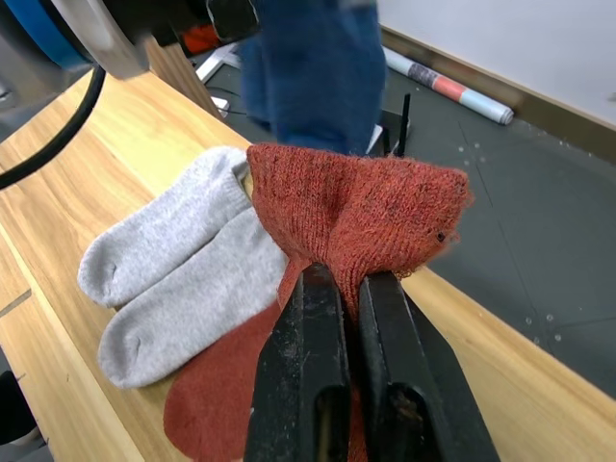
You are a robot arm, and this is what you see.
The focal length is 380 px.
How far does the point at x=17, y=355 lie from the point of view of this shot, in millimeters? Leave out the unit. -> 324
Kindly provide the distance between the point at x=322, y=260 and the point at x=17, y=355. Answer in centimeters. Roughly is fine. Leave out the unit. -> 36
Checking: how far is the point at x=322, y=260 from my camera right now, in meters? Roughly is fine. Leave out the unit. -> 0.09
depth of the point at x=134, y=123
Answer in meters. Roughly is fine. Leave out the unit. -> 0.43
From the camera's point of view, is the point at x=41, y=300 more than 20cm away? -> yep
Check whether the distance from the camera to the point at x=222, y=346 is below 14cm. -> nope
